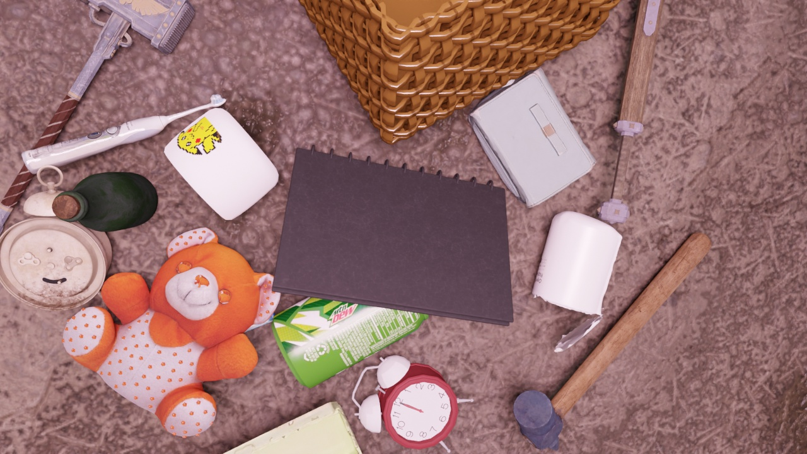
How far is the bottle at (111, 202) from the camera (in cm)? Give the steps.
Endpoints: (52, 208), (157, 196)
True size ≈ 9.2 cm
Apparent size = √((157 - 52)² + (208 - 196)²) = 106 px
Focal length ≈ 580 px
Depth = focal length · true size / apparent size = 580 · 9.2 / 106 = 50.3 cm
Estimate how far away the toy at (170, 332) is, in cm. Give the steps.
Endpoints: (236, 251), (124, 397)
True size ≈ 17.8 cm
Apparent size = √((236 - 124)² + (397 - 251)²) = 184 px
Depth = focal length · true size / apparent size = 580 · 17.8 / 184 = 56.1 cm
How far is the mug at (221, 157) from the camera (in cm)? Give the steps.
Endpoints: (188, 125), (256, 202)
True size ≈ 10.0 cm
Apparent size = √((256 - 188)² + (202 - 125)²) = 103 px
Depth = focal length · true size / apparent size = 580 · 10.0 / 103 = 56.3 cm
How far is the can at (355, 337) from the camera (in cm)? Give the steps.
Endpoints: (299, 382), (426, 314)
True size ≈ 14.9 cm
Apparent size = √((426 - 299)² + (382 - 314)²) = 144 px
Depth = focal length · true size / apparent size = 580 · 14.9 / 144 = 60.0 cm
